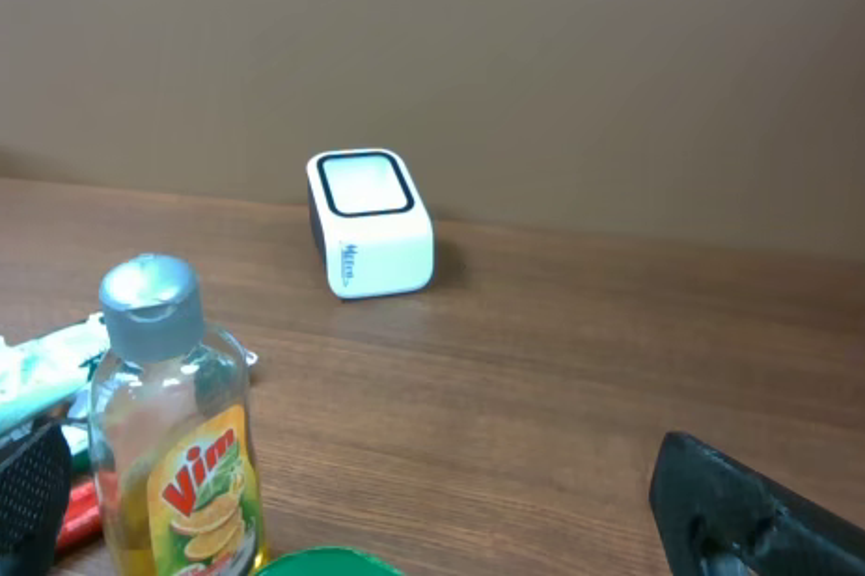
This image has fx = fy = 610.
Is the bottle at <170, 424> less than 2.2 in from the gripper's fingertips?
No.
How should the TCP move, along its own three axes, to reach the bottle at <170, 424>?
Left 2.5 in / down 2.6 in / forward 3.3 in.
